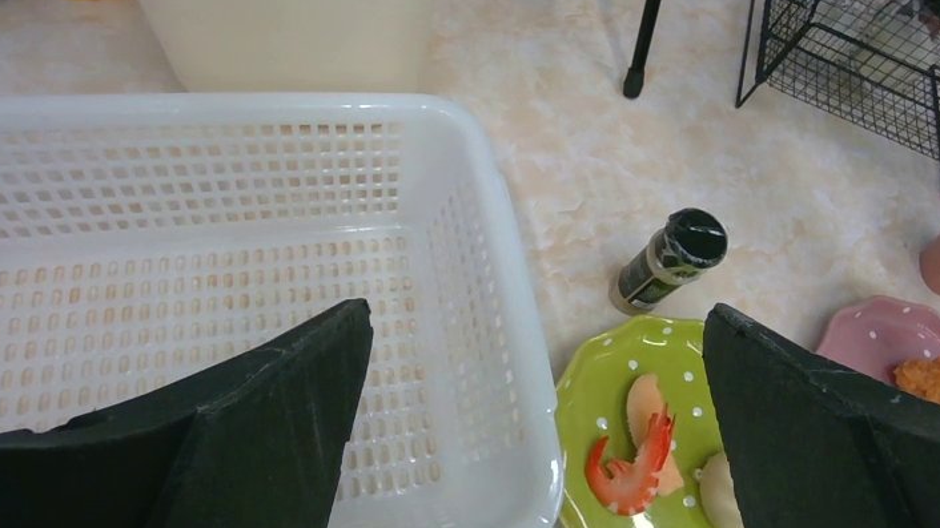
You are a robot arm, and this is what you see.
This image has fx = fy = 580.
Q1. which object is farther from the fingertips, the green plate located at (653, 343) or the black-lidded jar located at (685, 250)? just the name please.
A1. the green plate

Q2. If the robot picked up the black-lidded jar located at (685, 250), would it need to carry it left or right to reach the white basket located at (179, 217)?
A2. left

Q3. Up or down: where is the white basket located at (179, 217) in the image relative to the green plate located at (653, 343)?
A3. up

